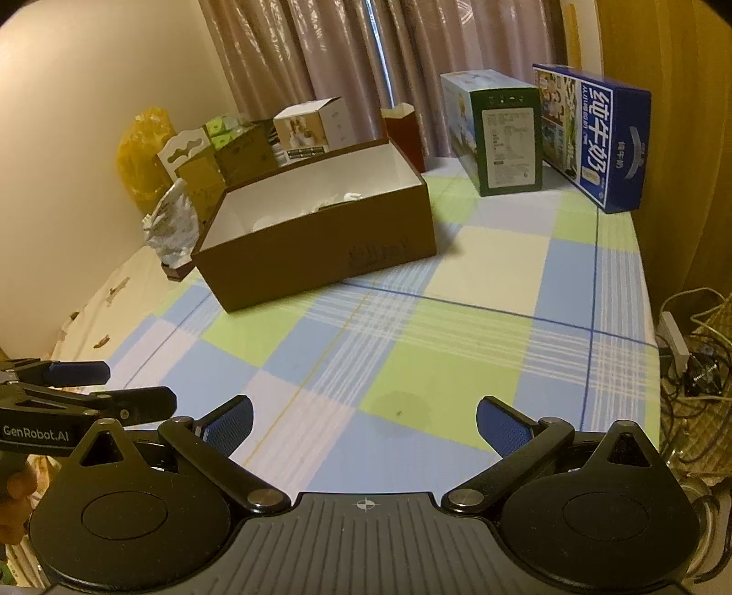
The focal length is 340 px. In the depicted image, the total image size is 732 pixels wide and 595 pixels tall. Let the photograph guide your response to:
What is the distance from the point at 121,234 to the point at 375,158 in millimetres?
1627

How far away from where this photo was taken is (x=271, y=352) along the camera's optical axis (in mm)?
439

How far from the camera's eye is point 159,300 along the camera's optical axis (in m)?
1.167

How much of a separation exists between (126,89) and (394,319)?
1.936 m

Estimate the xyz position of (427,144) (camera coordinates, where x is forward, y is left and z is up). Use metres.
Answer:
(1.523, -0.306, 0.852)

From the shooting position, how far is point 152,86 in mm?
1301

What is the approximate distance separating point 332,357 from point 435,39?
146.6 cm

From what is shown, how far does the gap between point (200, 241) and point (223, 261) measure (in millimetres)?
67

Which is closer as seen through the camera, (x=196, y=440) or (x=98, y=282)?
(x=196, y=440)

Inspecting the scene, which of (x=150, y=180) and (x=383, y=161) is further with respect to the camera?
(x=150, y=180)

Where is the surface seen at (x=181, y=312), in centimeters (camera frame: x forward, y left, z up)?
(56.0, 33.3, 0.9)

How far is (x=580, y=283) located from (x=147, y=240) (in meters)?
1.443

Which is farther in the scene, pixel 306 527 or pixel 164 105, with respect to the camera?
pixel 164 105

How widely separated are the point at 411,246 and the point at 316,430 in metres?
0.284

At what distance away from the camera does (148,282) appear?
1308 mm

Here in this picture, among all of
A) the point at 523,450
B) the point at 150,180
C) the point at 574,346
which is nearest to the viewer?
the point at 523,450

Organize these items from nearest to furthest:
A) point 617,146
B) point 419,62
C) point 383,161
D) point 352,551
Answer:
1. point 352,551
2. point 617,146
3. point 383,161
4. point 419,62

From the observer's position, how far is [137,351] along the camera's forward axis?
51.1 centimetres

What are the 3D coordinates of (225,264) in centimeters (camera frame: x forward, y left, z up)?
(45.8, 19.9, 7.5)

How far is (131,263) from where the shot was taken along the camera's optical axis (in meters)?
1.522

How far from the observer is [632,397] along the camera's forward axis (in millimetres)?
270

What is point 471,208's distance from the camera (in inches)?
22.33

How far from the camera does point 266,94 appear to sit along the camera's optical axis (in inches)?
66.95
